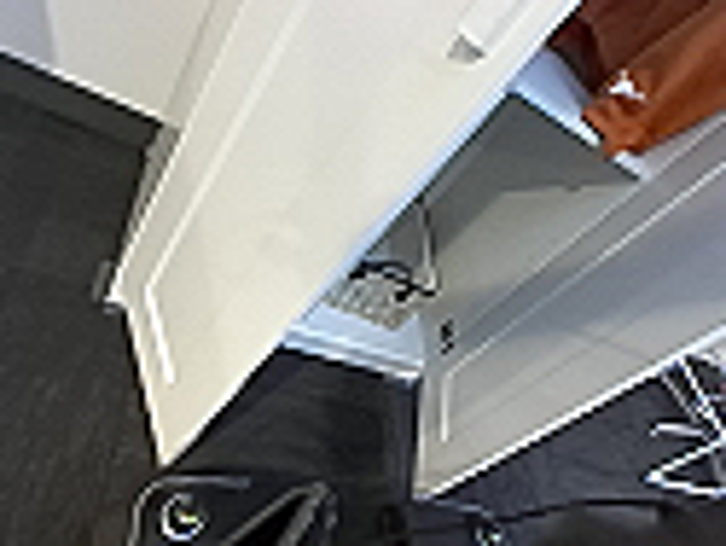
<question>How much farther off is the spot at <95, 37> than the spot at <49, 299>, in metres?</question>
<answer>about 0.20 metres</answer>
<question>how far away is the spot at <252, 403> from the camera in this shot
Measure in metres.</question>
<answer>about 1.14 metres</answer>
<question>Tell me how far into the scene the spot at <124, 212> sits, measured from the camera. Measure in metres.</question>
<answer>about 1.26 metres</answer>
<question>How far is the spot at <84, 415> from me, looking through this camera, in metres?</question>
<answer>about 0.94 metres</answer>
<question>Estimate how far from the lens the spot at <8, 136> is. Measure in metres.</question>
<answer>about 1.21 metres</answer>
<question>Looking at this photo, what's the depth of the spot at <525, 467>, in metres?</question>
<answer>about 1.48 metres</answer>
